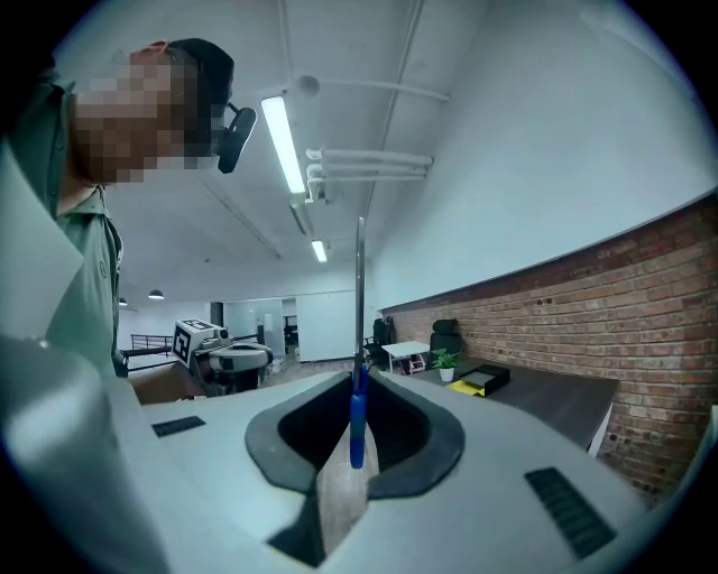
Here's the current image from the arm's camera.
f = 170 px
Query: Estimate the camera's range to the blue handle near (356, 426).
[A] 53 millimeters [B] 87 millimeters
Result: B
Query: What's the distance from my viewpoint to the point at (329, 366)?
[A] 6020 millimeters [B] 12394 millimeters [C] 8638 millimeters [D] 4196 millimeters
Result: D
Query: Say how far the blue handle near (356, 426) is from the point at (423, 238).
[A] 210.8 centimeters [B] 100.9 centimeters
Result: A
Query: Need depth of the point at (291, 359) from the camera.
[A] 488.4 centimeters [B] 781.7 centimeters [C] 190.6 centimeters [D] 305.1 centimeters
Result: A
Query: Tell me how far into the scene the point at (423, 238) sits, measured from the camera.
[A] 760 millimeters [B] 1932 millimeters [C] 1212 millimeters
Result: B
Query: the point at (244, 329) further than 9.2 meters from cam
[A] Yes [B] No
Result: B
